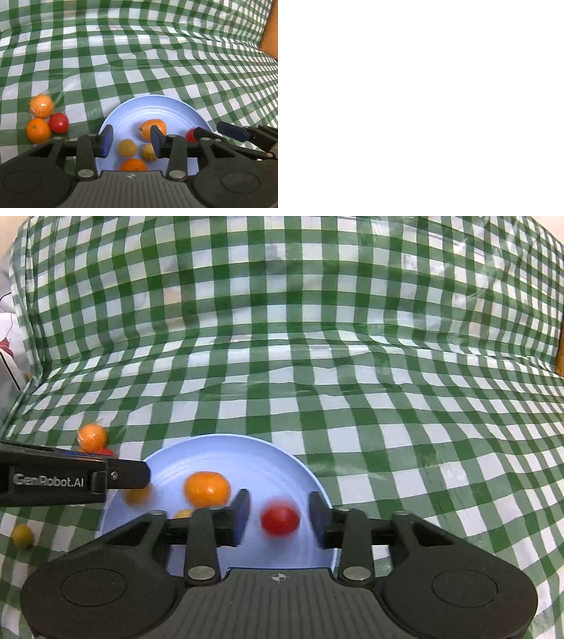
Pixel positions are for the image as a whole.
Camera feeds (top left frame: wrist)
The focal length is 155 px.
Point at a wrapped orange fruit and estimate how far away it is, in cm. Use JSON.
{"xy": [41, 106], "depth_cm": 19.8}
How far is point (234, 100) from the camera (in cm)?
34.5
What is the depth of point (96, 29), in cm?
36.6
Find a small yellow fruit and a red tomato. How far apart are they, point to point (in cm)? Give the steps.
Small yellow fruit: at (127, 148), depth ≈ 20.2 cm
Red tomato: at (59, 123), depth ≈ 20.3 cm
Difference in the image plane ≈ 10.4 cm
Depth difference = 20.3 − 20.2 = 0.1 cm
Total distance = √(difference in the image plane² + depth difference²) = √(10.4² + 0.1²) = 10.4 cm
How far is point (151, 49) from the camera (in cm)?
37.7
